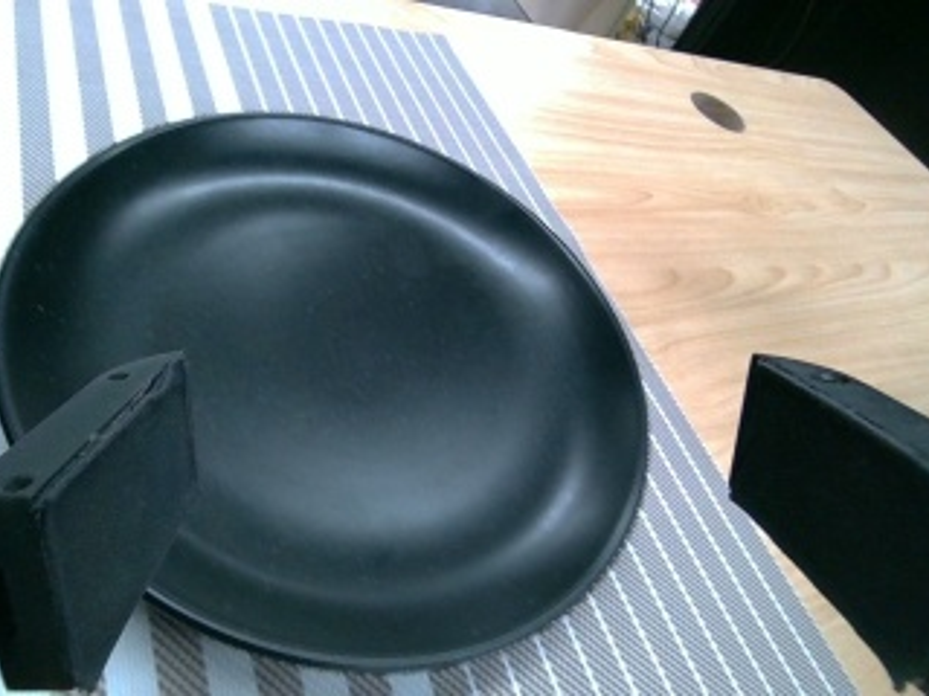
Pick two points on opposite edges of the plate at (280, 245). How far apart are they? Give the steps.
Physical size: about 19.9 cm
Opposite edges: (114, 147), (540, 626)
Apparent size = sqrt((540 - 114)^2 + (626 - 147)^2) = 641 px
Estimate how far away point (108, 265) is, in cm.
20.3
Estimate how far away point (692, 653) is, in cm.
20.6
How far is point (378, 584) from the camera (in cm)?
17.5
